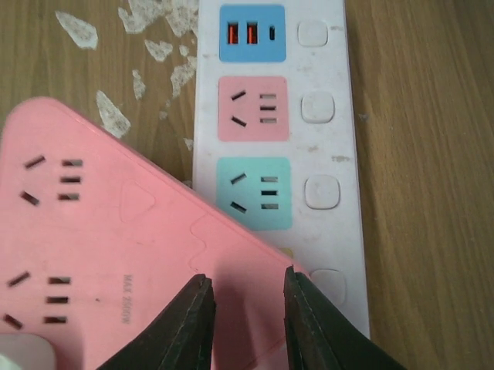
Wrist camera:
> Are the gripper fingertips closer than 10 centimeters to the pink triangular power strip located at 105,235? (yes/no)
yes
